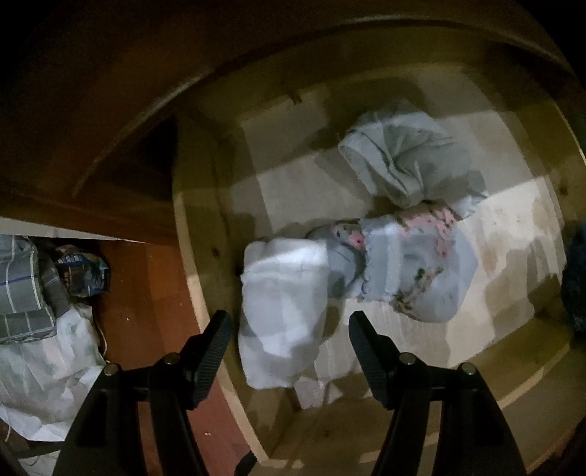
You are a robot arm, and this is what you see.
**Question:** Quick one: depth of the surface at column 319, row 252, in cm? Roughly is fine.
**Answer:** 12 cm.

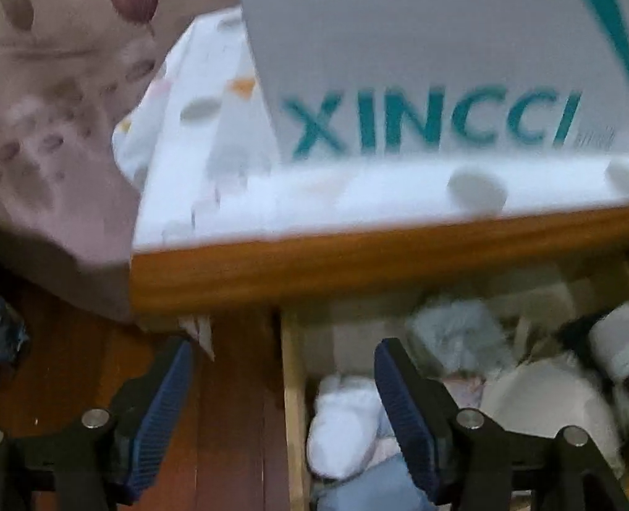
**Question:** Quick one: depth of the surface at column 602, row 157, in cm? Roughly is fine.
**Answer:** 18 cm.

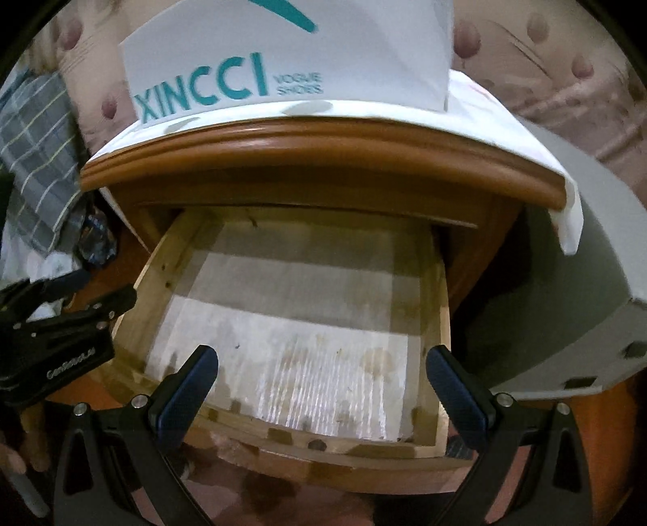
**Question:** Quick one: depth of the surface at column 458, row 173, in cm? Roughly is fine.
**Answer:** 12 cm.

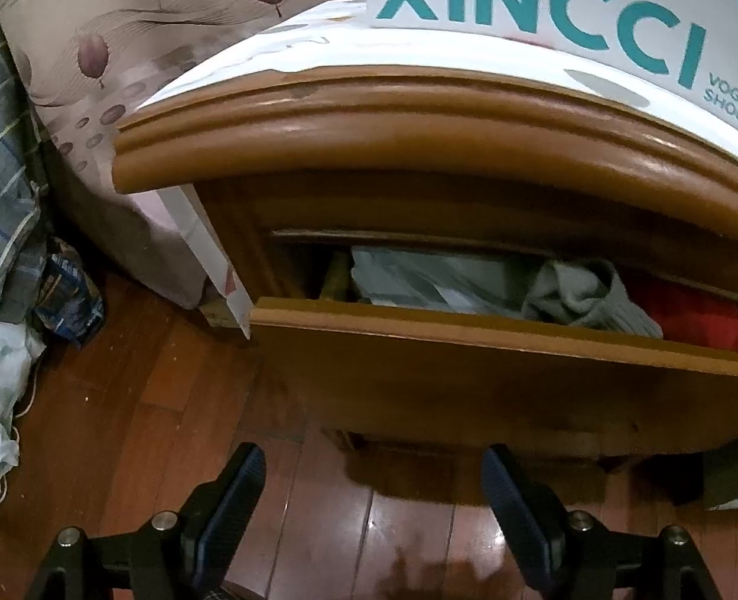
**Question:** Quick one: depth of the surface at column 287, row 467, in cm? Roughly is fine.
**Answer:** 49 cm.

